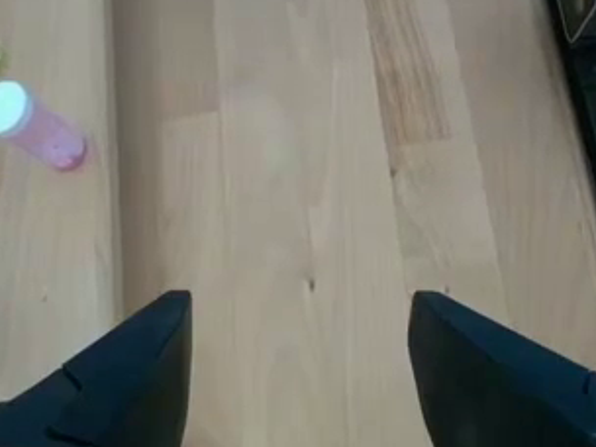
### Is distance camera to point (506, 134) smaller than 50 centimetres?
a: Yes b: No
a

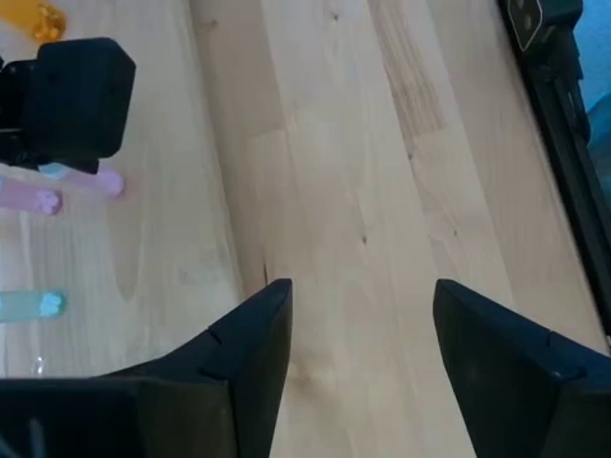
### Is distance camera to point (345, 120) smaller than 84 centimetres?
a: No b: Yes
b

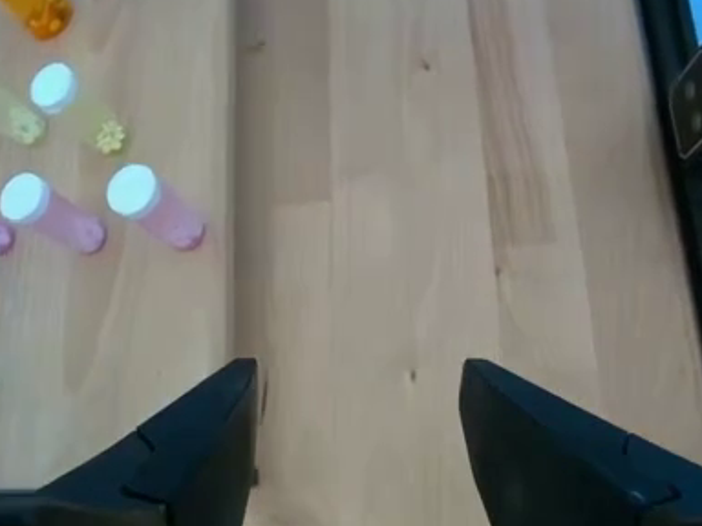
### Is distance camera to point (68, 229) smaller than 56 centimetres?
a: No b: Yes
b

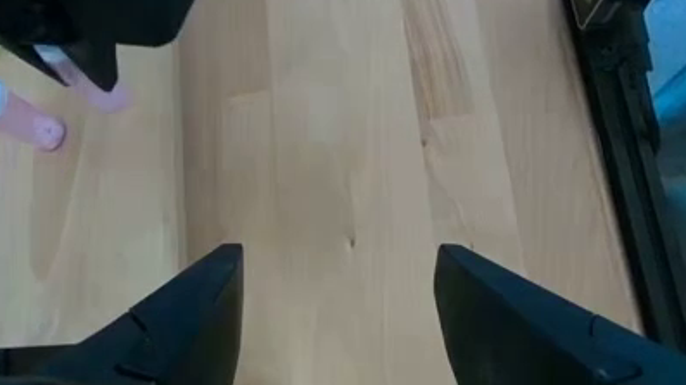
### Is distance camera to point (370, 354) smaller than 80 centimetres?
a: Yes b: No
a

